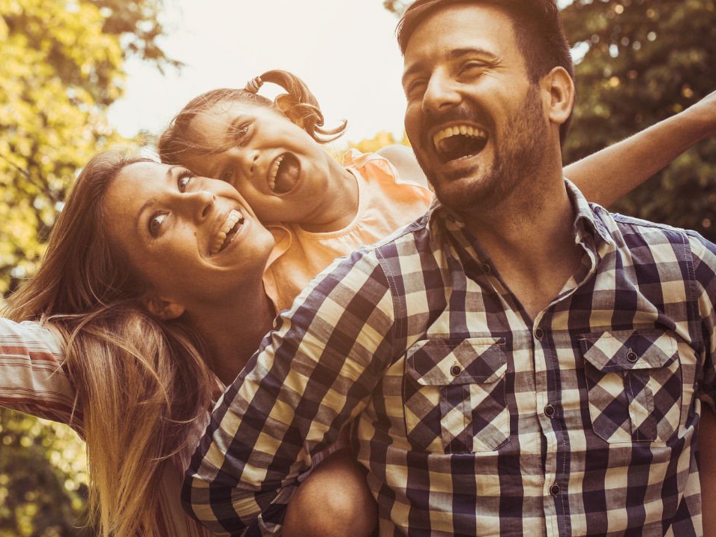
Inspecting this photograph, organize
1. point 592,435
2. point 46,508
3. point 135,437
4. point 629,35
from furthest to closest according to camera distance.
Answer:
1. point 46,508
2. point 629,35
3. point 135,437
4. point 592,435

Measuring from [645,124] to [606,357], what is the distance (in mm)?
9767

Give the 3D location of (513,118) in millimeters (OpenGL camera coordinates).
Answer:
(284, 277, -2200)

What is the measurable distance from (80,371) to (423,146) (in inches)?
36.4

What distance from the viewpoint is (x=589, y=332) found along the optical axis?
2.15m

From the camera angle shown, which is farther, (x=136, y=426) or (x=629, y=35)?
(x=629, y=35)

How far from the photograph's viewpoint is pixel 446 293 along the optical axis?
215 cm

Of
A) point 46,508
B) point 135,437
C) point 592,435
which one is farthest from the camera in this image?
point 46,508

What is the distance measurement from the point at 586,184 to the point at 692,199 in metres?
8.63

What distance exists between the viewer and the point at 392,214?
326cm

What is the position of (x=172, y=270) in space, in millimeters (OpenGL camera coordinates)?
(-437, -4, -2723)

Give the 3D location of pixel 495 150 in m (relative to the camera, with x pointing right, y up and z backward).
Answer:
(0.25, 0.22, -2.18)

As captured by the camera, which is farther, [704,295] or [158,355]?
[158,355]

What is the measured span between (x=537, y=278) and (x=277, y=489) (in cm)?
62

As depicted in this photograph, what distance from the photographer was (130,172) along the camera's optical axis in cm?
284

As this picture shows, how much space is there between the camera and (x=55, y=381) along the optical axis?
8.24 ft

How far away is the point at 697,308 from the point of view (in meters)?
2.22

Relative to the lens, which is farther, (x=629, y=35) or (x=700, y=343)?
(x=629, y=35)

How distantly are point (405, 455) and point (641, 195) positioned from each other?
32.3 feet

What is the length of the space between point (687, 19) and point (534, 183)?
10.1 meters

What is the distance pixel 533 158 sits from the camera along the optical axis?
2.22 metres

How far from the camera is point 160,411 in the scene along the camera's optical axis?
261cm

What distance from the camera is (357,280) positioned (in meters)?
2.12
